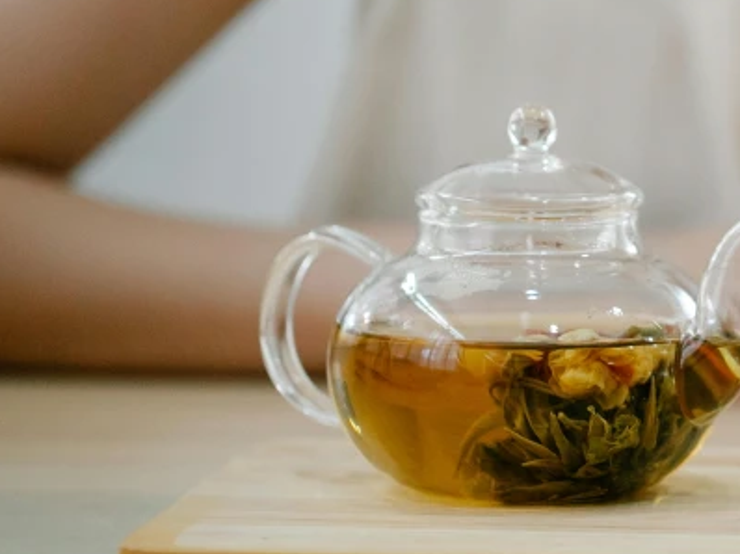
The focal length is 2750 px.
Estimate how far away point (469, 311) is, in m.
0.891
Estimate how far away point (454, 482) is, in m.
0.891
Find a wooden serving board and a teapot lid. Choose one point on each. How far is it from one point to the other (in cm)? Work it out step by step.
Wooden serving board: pixel (714, 541), depth ≈ 83.2 cm
Teapot lid: pixel (528, 183), depth ≈ 90.8 cm
Difference across the image ≈ 12.5 cm
Depth difference = 90.8 − 83.2 = 7.6 cm
Distance = √(difference across the image² + depth difference²) = √(12.5² + 7.6²) = 14.6 cm
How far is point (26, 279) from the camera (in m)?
1.270
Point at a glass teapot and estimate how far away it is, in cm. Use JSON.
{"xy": [528, 333], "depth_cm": 88.2}
